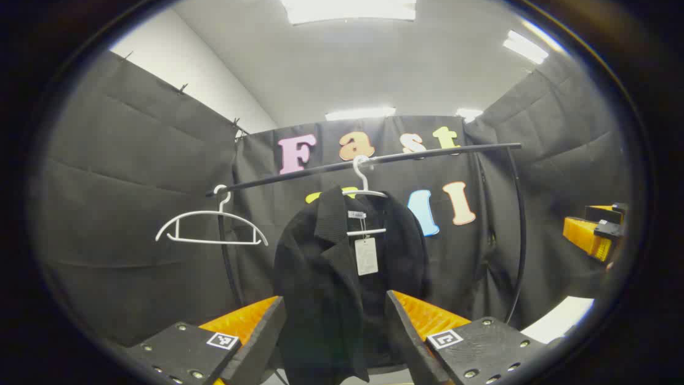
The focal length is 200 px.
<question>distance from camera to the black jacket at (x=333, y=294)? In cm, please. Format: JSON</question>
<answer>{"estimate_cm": 29.3}</answer>
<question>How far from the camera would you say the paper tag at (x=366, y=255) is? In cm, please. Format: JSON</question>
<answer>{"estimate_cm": 45.8}</answer>
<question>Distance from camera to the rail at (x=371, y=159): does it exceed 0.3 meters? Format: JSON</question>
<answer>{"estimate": true}</answer>
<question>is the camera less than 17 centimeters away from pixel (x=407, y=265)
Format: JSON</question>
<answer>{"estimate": false}</answer>
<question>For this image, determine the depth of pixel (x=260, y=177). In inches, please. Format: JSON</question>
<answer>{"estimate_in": 52.8}</answer>
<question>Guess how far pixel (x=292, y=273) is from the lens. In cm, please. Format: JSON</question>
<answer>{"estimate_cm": 30.9}</answer>
